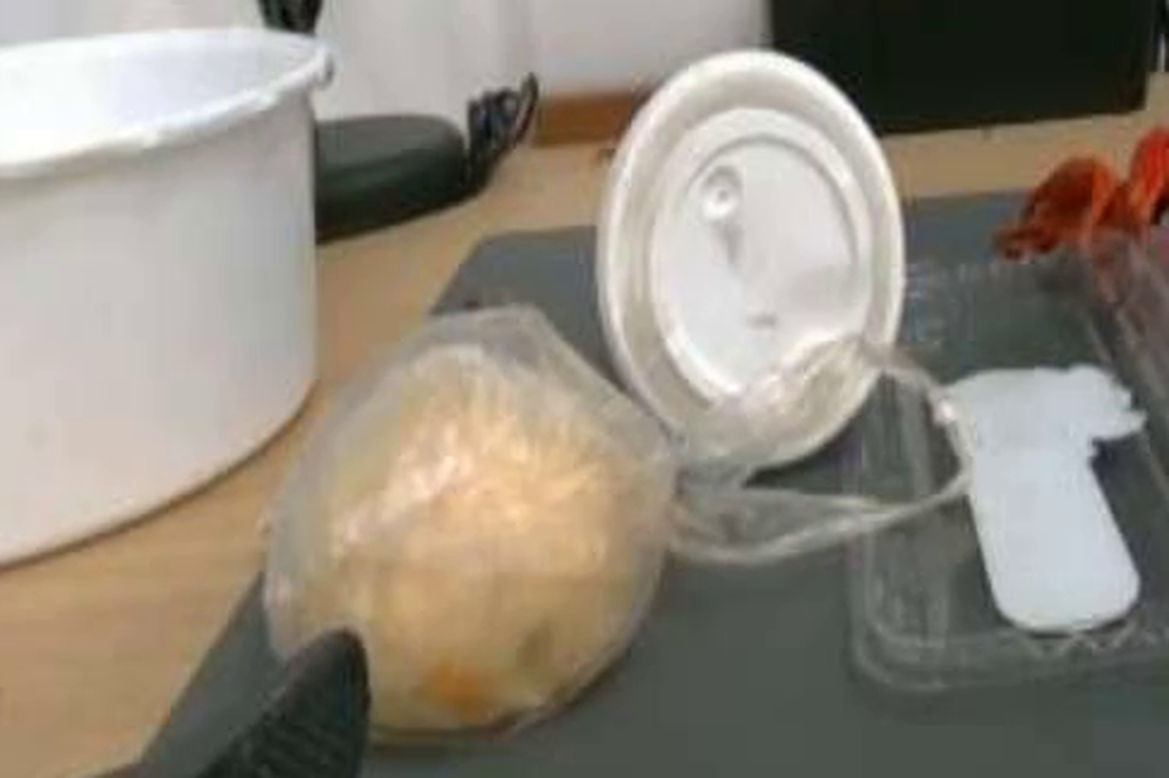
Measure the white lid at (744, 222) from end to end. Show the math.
Real size ~ 8.7 cm
Opposite edges: (598, 282), (887, 165)
Size in pixels = sqrt((887 - 598)**2 + (282 - 165)**2) = 312 px
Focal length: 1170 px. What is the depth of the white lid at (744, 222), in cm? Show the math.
Depth = focal length * real size / size in pixels = 1170 * 8.7 / 312 = 32.6 cm
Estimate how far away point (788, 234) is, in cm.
33.2
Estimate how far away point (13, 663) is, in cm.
30.8
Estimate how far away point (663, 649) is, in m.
0.28
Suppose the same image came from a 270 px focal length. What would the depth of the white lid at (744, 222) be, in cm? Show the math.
Depth = focal length * real size / size in pixels = 270 * 8.7 / 312 = 7.5 cm
